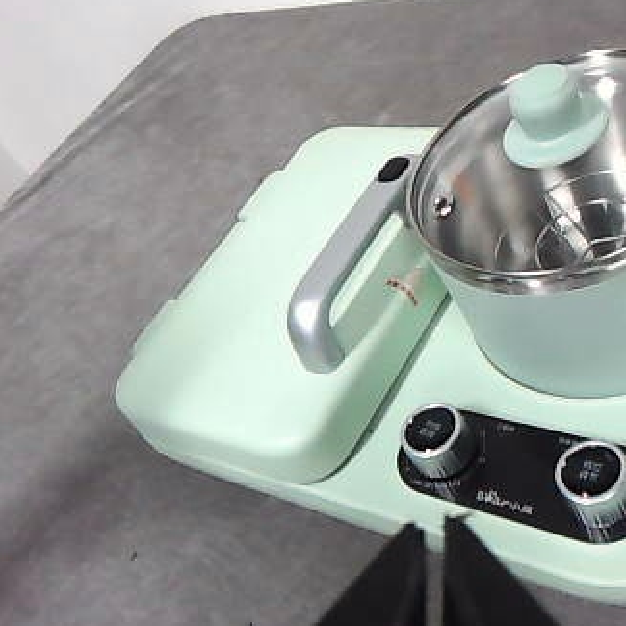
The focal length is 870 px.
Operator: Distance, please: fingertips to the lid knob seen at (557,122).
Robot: 29 centimeters
